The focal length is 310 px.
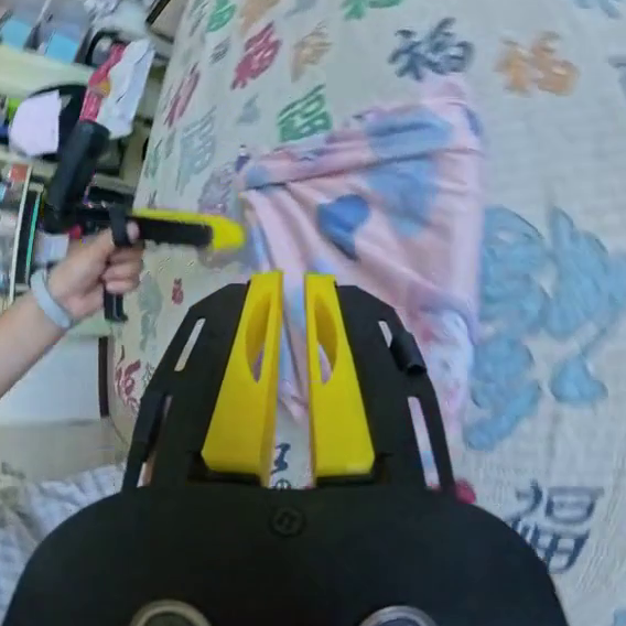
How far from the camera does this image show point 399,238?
239mm

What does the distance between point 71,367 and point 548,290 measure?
9.573ft

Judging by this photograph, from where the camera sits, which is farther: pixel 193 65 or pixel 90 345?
pixel 90 345

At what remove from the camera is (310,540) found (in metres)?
0.046

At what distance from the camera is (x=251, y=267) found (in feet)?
1.176

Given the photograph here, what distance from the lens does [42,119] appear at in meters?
0.930

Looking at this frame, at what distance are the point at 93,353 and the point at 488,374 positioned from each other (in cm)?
287.6

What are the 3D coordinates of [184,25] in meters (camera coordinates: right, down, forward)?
(-0.402, -0.908, 0.665)

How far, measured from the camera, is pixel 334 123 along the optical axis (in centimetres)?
28.1

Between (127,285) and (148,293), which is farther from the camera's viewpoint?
(148,293)

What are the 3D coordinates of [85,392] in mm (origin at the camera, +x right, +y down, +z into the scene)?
(-1935, 734, 2198)

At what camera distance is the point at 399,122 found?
9.14 inches

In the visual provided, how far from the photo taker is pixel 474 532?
0.046 meters

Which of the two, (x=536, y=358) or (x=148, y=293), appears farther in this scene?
(x=148, y=293)

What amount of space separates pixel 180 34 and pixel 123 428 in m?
2.538

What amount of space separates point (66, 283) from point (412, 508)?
34.6cm

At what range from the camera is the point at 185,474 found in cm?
5.8

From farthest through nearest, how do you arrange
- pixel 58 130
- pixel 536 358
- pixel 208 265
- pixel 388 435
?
1. pixel 58 130
2. pixel 208 265
3. pixel 536 358
4. pixel 388 435

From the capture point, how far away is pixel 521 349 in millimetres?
180

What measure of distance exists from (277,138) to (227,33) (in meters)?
0.399

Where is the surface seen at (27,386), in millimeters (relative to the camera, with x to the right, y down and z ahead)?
(-2223, 643, 1774)

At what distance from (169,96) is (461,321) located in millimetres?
866

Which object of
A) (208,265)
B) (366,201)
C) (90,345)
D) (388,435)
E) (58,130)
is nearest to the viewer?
(388,435)
